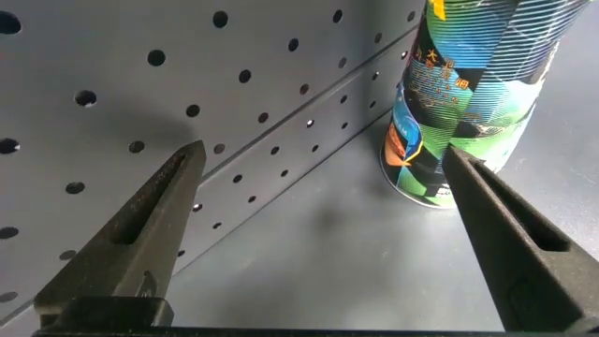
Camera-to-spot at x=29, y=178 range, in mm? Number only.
98
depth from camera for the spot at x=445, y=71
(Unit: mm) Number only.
121
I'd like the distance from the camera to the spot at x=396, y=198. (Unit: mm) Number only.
182
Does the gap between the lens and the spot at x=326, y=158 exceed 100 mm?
yes
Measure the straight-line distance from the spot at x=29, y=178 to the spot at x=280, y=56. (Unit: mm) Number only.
101
